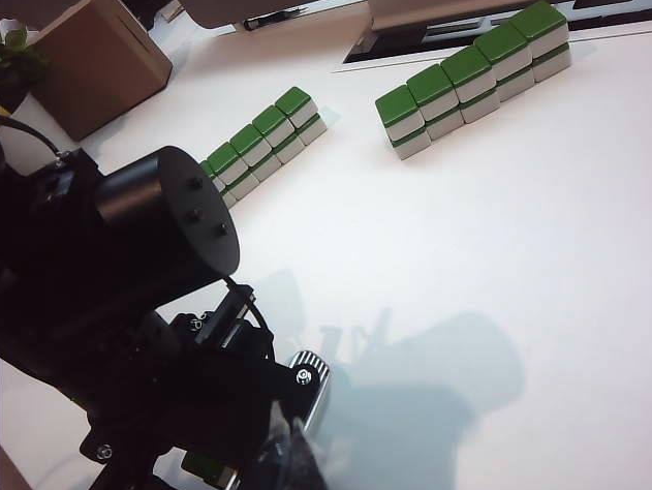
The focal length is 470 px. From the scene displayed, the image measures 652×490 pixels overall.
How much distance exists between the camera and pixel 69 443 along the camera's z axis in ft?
1.439

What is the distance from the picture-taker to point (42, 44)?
2.597 ft

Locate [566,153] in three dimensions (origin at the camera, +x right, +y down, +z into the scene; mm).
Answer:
(180, -69, 351)

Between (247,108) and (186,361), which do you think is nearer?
(186,361)

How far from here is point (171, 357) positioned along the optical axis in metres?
0.245

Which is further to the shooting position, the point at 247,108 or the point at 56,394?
the point at 247,108

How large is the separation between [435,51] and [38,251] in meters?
0.461

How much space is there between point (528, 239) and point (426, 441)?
0.499 feet

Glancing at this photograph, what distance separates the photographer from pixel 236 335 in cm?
29.2

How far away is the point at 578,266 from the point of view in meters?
0.297

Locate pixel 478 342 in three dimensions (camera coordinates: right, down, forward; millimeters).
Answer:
(98, 63, 301)

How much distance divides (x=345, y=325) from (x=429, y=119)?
0.642ft

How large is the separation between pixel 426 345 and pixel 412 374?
0.021 meters

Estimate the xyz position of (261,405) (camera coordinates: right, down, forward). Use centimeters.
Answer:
(-3.0, 7.5, 22.1)

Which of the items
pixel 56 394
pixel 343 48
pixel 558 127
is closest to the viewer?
pixel 558 127

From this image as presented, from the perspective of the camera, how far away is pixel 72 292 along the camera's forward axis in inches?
7.43

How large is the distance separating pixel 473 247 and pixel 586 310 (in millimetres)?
88

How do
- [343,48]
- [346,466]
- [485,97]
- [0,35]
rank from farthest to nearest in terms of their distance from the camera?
[0,35], [343,48], [485,97], [346,466]

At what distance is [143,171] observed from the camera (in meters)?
0.182

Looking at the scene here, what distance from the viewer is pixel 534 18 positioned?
38.8 centimetres

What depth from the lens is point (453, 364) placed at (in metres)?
0.301

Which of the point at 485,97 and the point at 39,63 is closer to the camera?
the point at 485,97

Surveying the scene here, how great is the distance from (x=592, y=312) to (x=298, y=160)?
0.340 meters
